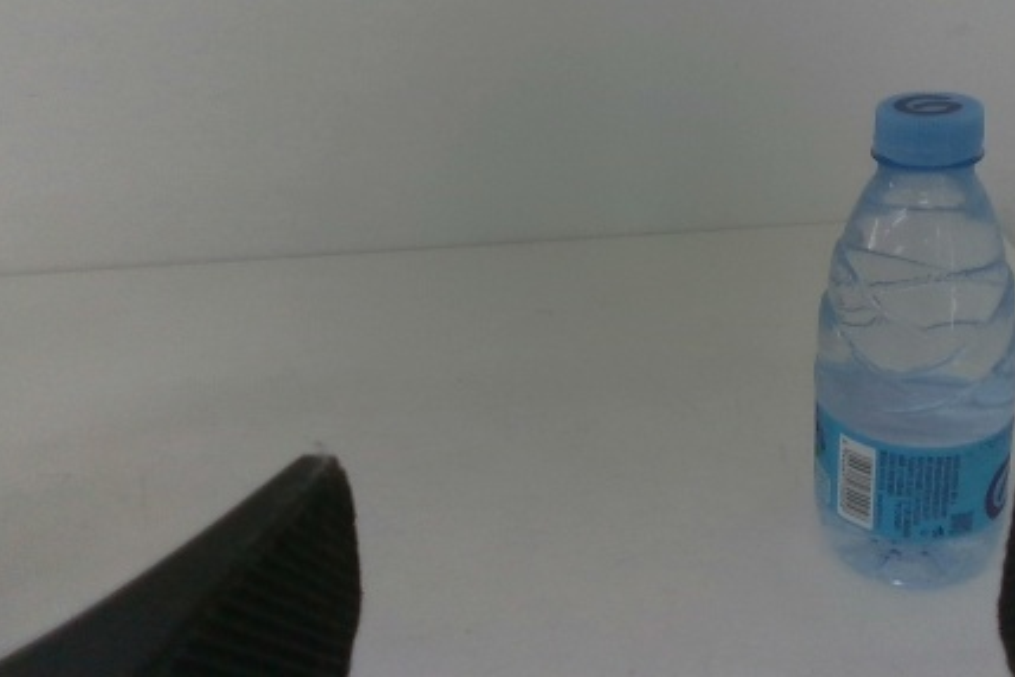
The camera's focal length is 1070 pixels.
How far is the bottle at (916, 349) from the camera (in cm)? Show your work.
Physical size ≈ 16.5 cm
Opposite edges: (916, 95), (916, 585)
Size in pixels = 585 - 95 = 490 px
Distance = focal length · physical size / size in pixels = 1070 · 16.5 / 490 = 36.0 cm
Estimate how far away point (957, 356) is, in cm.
33.5
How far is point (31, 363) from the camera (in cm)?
53.2
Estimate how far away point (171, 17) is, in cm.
59.4
